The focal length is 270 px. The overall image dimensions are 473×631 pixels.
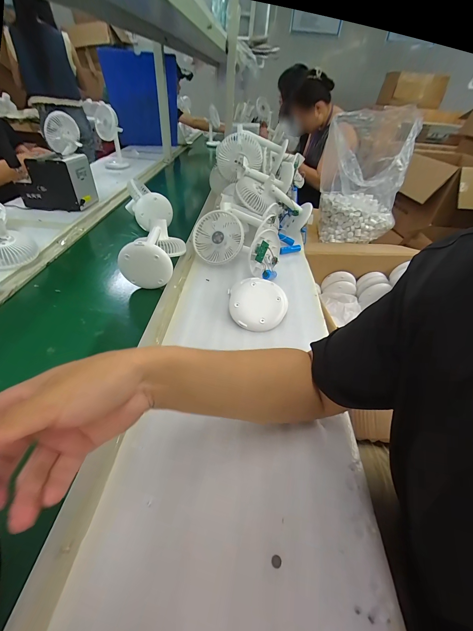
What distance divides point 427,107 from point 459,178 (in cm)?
70.4

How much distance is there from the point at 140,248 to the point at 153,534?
450 millimetres

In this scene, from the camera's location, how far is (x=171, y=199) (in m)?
1.765

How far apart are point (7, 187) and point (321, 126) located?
1287mm

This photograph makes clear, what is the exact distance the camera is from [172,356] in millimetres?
245

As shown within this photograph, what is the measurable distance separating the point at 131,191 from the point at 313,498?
35.66 inches

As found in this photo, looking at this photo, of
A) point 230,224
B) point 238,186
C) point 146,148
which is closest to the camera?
point 230,224

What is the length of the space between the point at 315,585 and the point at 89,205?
41.77 inches

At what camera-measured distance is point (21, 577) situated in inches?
9.47

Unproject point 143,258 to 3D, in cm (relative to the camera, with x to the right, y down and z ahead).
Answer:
(-18.8, -11.5, 54.0)

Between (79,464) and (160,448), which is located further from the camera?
(160,448)

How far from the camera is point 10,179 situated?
820 mm

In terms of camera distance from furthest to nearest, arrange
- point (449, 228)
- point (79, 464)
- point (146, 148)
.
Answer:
point (146, 148)
point (449, 228)
point (79, 464)

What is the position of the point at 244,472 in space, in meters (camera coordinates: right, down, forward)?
(0.009, 0.183, 0.309)

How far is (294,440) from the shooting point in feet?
1.126

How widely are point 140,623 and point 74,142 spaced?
1289 mm

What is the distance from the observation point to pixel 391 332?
24.2 centimetres

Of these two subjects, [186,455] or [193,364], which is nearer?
[193,364]

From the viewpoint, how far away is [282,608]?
0.238 meters

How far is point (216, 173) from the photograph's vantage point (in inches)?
32.05

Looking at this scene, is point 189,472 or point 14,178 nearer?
point 189,472

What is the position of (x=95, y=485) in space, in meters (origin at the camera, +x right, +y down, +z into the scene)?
(-0.155, 0.188, 0.293)

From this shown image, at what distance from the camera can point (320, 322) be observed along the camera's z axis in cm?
53.6
